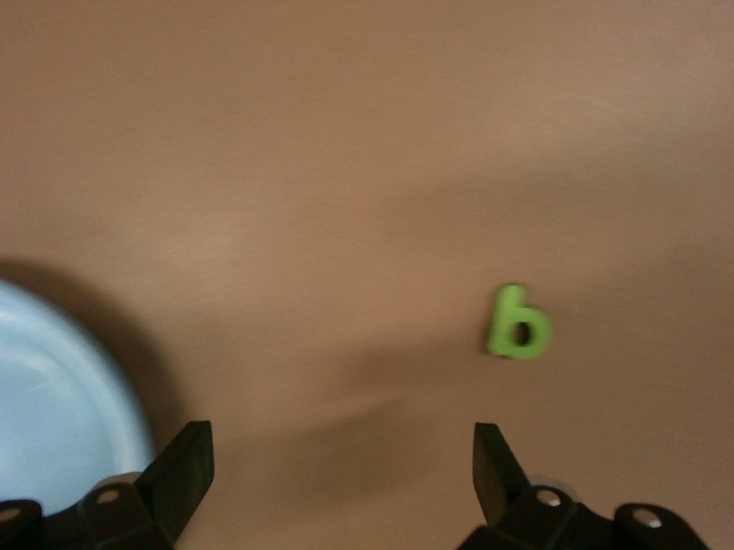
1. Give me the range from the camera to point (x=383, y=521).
Roughly 223 millimetres.
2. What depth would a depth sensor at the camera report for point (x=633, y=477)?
I'd estimate 212 millimetres.
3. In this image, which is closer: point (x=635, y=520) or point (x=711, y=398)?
Point (x=635, y=520).
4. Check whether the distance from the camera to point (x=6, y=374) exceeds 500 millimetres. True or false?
false
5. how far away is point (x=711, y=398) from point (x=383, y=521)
About 167 millimetres.
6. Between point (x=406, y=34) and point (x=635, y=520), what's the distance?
About 191 millimetres.
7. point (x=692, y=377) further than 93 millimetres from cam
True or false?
true
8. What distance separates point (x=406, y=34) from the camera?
I'd estimate 193 millimetres.
